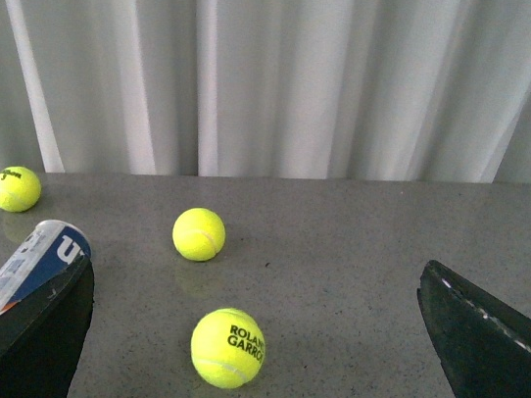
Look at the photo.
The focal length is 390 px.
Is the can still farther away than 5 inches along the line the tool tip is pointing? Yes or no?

Yes

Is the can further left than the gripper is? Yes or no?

Yes

